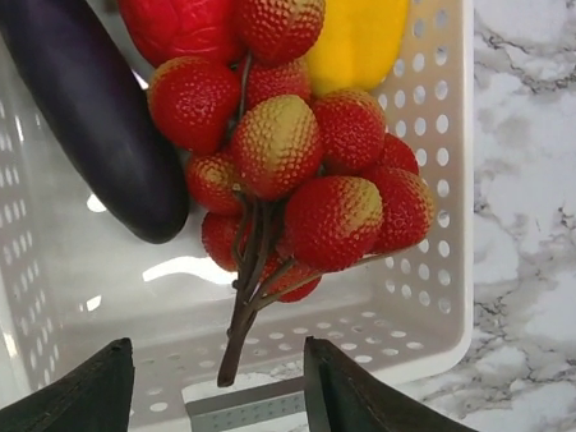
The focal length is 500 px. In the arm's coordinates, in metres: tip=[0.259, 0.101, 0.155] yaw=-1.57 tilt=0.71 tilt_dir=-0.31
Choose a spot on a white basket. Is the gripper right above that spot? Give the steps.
White basket: pixel (75, 284)
Spot straight below the gripper: (167, 275)
Offset right in the image ≈ -0.050 m
Offset up in the image ≈ -0.002 m
Image right, in the arm's axes = (cos(yaw), sin(yaw)) = (cos(-1.57), sin(-1.57)) = (0.001, -1.000)
Image up, in the arm's axes = (-sin(yaw), cos(yaw)) = (1.000, 0.001)
Move = offset right · image right + offset up · image up = -0.050 · (0.001, -1.000) + (-0.002) · (1.000, 0.001) = (-0.002, 0.050) m
New position = tip + move = (0.259, 0.101) + (-0.002, 0.050) = (0.257, 0.151) m
Distance to move = √((-0.002)² + 0.050²) = 0.050 m
Lined up (within 0.02 m)? 0.050 ≥ 0.02, so no
